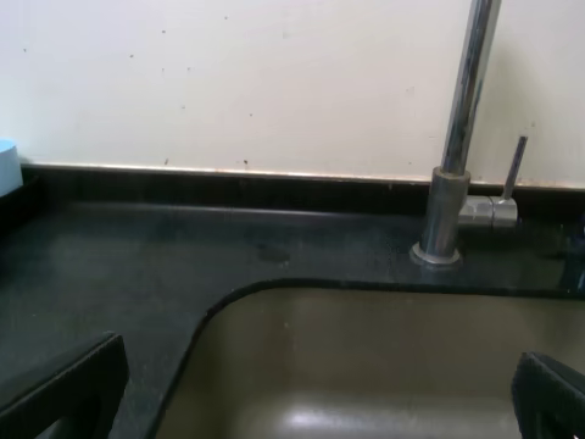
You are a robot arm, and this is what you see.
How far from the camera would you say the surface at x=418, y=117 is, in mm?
I'd estimate 471 mm.
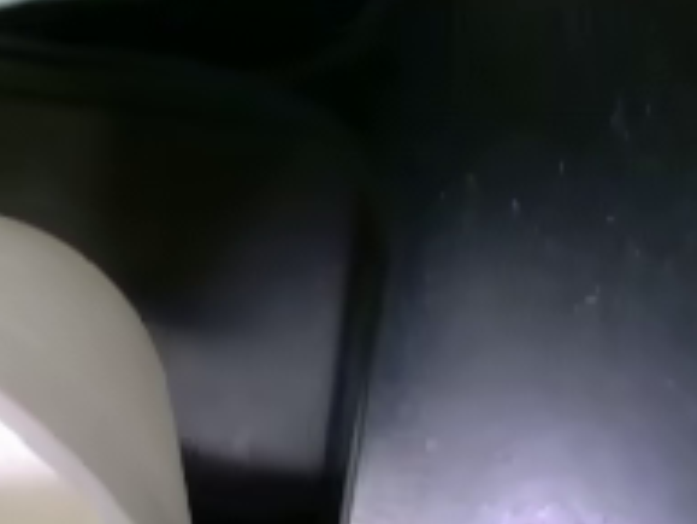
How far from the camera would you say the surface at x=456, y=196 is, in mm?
I'd estimate 207 mm.
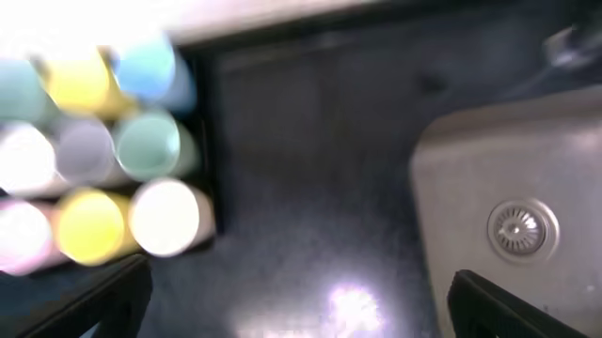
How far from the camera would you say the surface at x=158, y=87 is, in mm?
I'd estimate 347 mm.
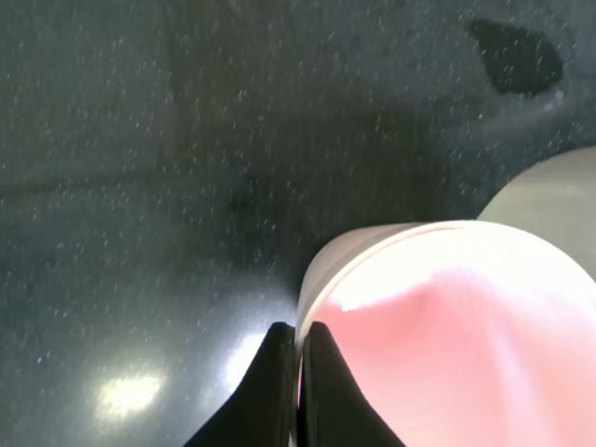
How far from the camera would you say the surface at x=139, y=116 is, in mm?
I'd estimate 161 mm.
